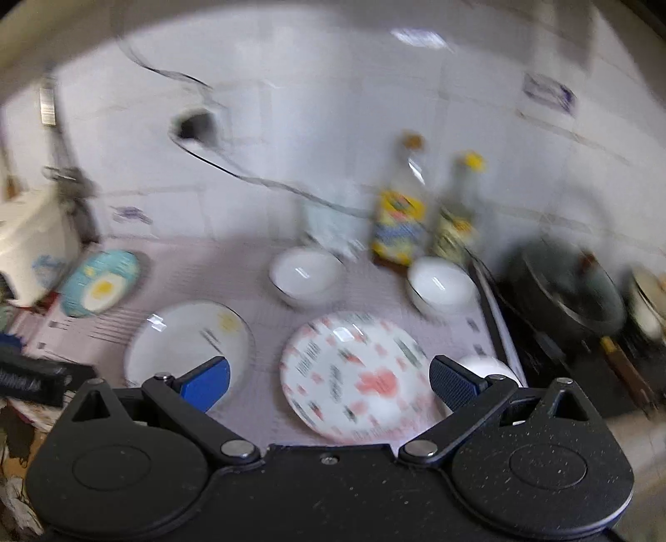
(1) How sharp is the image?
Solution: Somewhat blurry
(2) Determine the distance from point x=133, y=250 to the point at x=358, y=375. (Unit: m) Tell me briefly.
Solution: Approximately 0.581 m.
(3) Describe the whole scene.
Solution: A black gripper with blue pads reaches toward a counter covered with a pale cloth, where several plates, white bowls and two bottles are set out. Behind it is a white tiled wall with a cable running across it. Dark cookware sits on the right, and a cream-coloured container stands on the left.
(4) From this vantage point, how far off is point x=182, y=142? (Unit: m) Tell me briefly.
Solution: Around 0.514 m.
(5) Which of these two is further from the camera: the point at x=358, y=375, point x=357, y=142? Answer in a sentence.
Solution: Point x=357, y=142 lies farther out.
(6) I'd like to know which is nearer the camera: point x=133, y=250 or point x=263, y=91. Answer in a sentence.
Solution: I'd say point x=263, y=91.
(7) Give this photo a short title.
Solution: Plates and bowls on a kitchen counter
